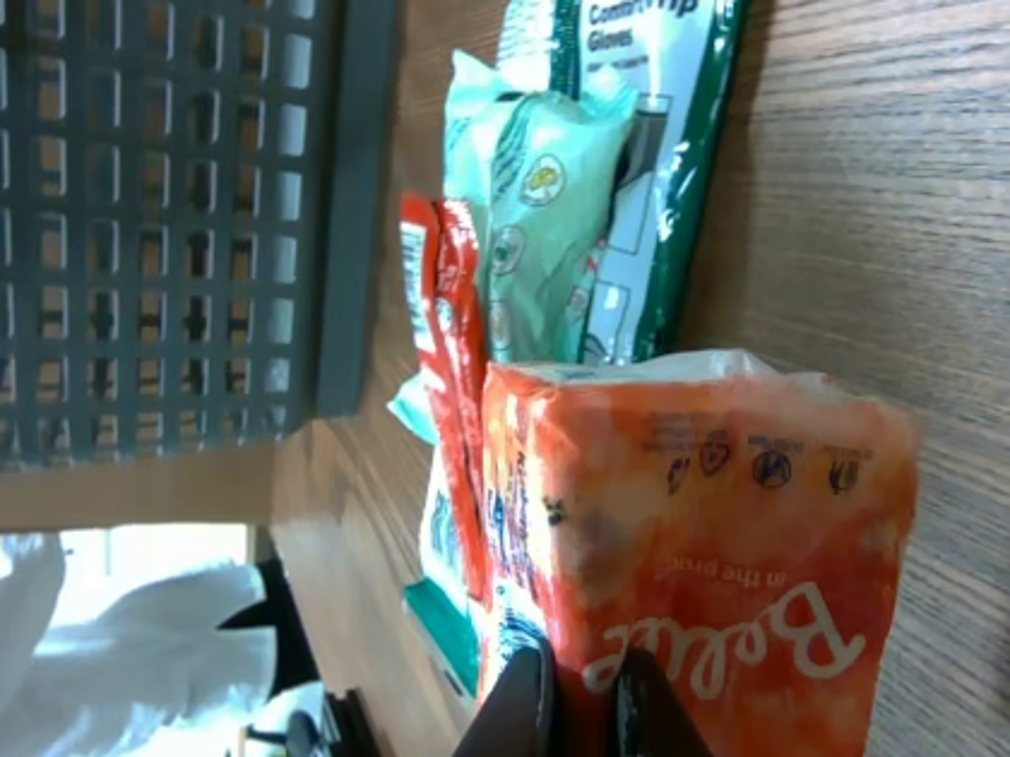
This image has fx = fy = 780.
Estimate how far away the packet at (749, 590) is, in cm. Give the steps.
Actual span ≈ 5.0 cm
Opposite edges: (493, 579), (896, 597)
Span in pixels = √((896 - 493)² + (597 - 579)²) = 403 px
Depth = focal length × actual span / span in pixels = 780 × 5.0 / 403 = 9.7 cm
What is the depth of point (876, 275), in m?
0.150
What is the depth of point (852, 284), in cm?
15.5
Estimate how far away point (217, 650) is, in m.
1.424
